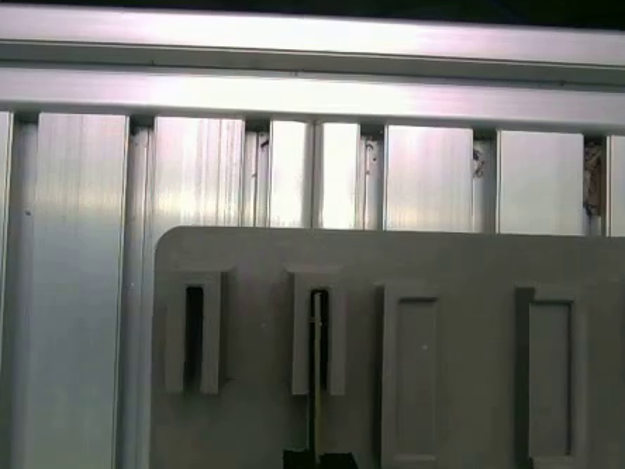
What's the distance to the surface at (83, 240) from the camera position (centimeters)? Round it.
19 cm
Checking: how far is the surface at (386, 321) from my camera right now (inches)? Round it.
7 in
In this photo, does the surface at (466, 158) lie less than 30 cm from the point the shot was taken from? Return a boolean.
true
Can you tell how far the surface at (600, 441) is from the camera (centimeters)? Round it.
19 cm
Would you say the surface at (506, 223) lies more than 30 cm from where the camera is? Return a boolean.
false
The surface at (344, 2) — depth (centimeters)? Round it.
106 cm
